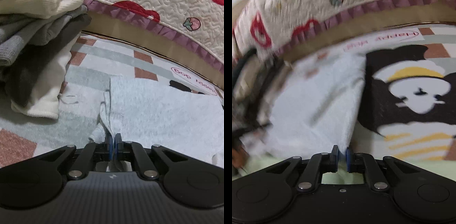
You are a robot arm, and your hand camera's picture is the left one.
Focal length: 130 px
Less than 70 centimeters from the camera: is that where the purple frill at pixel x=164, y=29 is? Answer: yes
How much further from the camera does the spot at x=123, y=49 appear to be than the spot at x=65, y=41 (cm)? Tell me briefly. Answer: It's 18.8 centimeters farther away.
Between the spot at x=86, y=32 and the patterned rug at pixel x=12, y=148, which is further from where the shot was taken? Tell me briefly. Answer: That's the spot at x=86, y=32.
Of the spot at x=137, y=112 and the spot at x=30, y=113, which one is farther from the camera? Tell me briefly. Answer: The spot at x=137, y=112 is the more distant one.
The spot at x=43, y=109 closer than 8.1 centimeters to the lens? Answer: no
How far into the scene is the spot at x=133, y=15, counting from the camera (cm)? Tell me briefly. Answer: Around 36.4 centimeters.
